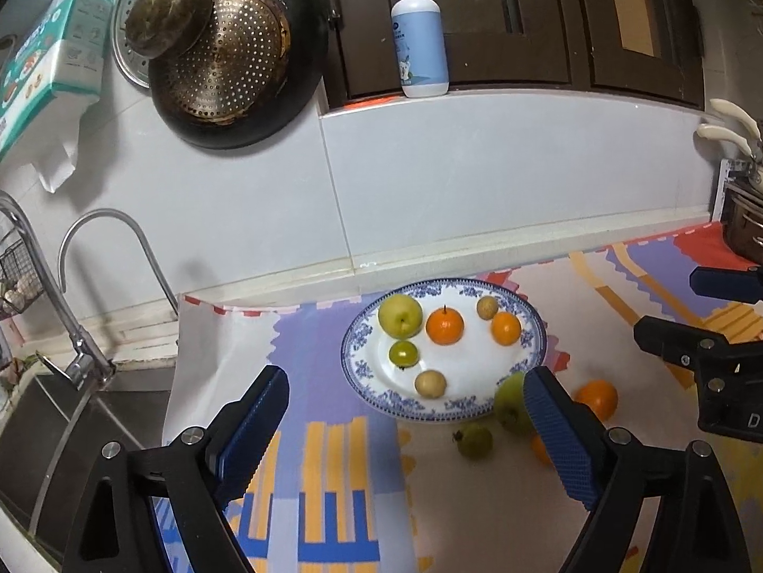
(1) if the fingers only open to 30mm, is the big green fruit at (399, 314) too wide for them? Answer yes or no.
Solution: Yes
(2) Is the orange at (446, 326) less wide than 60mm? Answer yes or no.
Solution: Yes
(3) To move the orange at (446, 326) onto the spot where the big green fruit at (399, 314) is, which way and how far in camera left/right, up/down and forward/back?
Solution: 49mm left, 12mm up, 12mm forward
